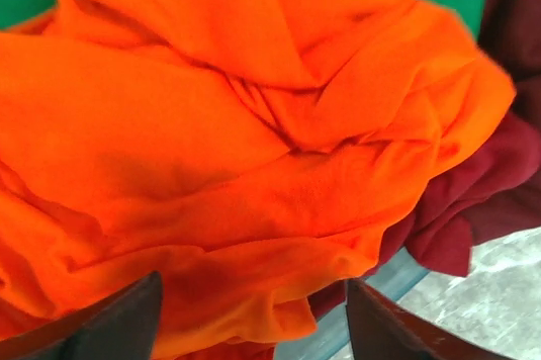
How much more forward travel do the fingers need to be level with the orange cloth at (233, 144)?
Approximately 48 mm.
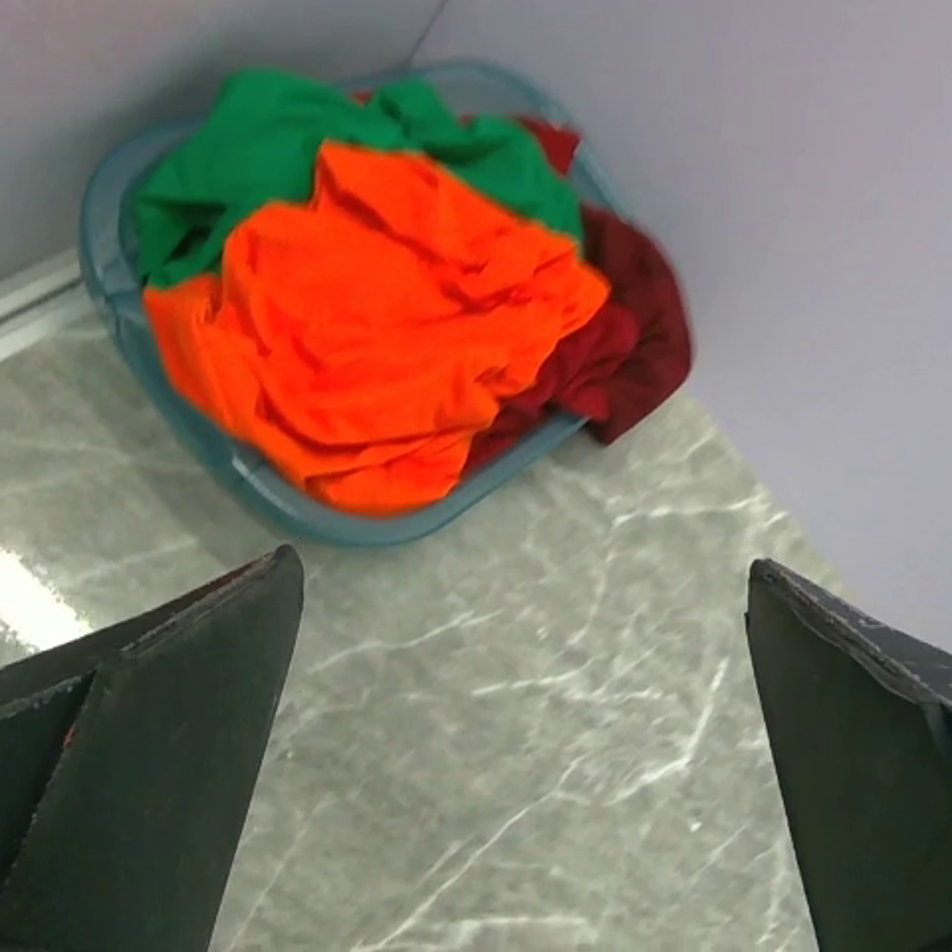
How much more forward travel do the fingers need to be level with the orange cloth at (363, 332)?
Approximately 240 mm.
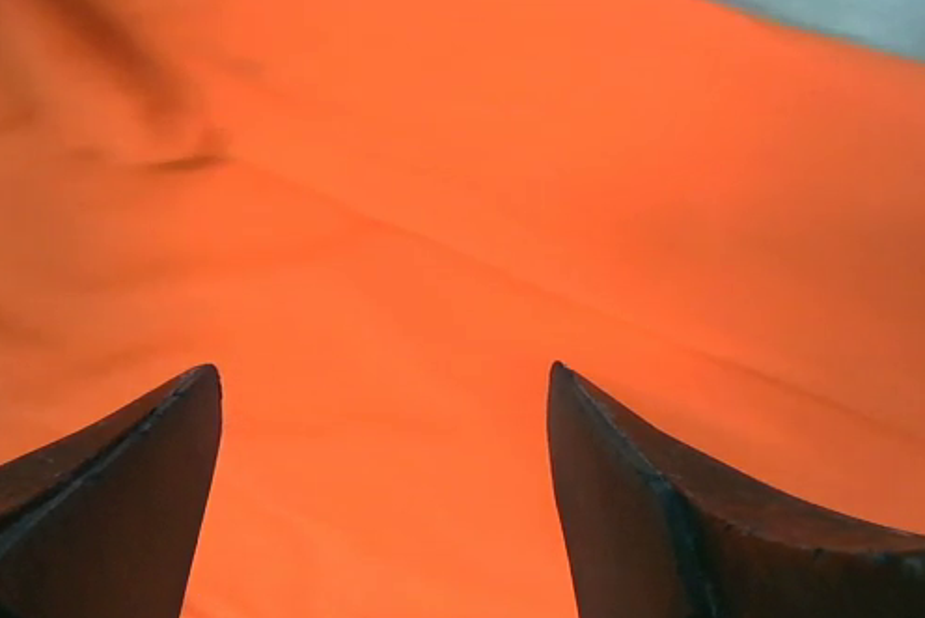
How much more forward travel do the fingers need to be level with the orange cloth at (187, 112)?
Approximately 162 mm.
